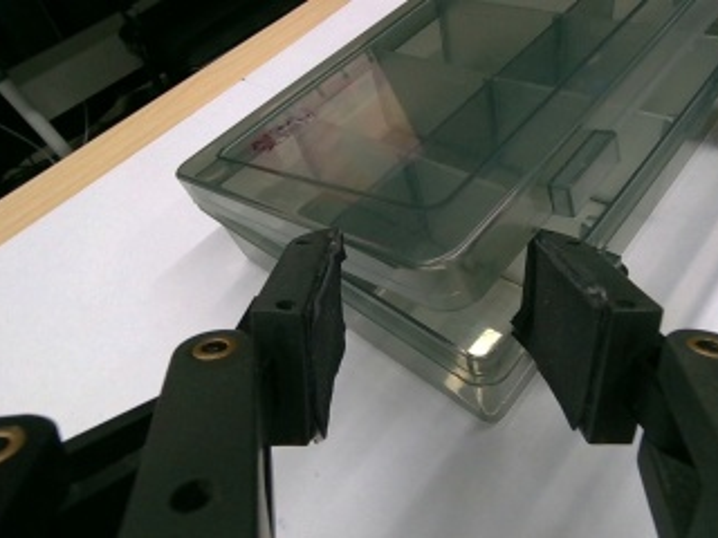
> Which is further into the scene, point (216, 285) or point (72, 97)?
My answer is point (72, 97).
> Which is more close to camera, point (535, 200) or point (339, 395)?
point (535, 200)
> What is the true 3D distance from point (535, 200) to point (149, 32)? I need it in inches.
~47.6 inches
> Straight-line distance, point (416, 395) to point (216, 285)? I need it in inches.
Just about 4.0 inches.
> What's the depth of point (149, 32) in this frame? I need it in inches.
42.7 inches or so.
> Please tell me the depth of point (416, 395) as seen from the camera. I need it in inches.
5.8 inches.
